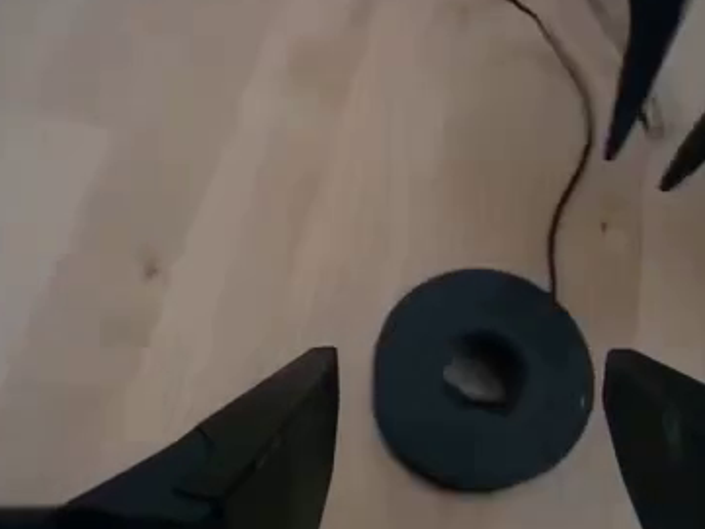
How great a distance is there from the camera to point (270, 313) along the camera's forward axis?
23.3cm

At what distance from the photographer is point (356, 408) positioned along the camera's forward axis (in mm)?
219

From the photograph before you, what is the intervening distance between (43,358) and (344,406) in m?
0.106

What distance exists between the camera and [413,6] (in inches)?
11.16

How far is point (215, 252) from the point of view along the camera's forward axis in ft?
0.796

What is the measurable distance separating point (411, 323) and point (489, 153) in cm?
9.1

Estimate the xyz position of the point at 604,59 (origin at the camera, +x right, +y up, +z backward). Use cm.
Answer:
(11.2, 9.1, -27.0)

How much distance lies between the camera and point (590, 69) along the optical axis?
26.8 centimetres

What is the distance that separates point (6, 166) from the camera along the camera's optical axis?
0.854 feet

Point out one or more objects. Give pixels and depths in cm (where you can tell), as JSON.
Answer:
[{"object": "wire", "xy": [563, 202]}, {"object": "puck", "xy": [485, 379], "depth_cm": 20.1}]

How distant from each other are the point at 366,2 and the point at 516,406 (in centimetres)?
19.3

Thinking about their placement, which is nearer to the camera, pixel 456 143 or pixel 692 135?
pixel 692 135

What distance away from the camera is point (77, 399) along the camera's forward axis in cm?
22.5

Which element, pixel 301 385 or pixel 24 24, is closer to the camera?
pixel 301 385

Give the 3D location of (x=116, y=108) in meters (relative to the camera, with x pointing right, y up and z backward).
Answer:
(-0.096, 0.064, -0.269)

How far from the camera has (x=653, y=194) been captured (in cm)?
24.4

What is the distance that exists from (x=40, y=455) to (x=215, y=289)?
78 millimetres
